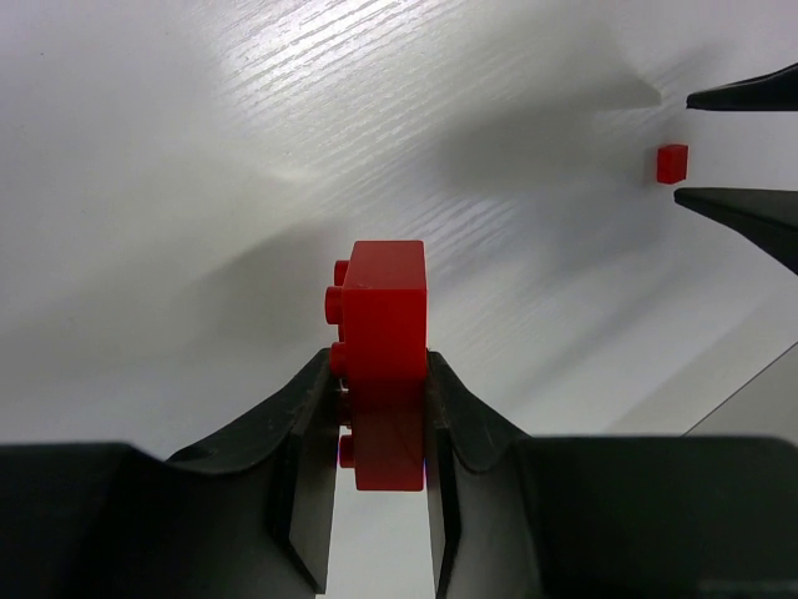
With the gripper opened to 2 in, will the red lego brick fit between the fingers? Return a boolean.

True

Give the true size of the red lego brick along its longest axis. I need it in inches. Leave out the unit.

2.7

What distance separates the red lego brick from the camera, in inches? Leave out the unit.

4.5

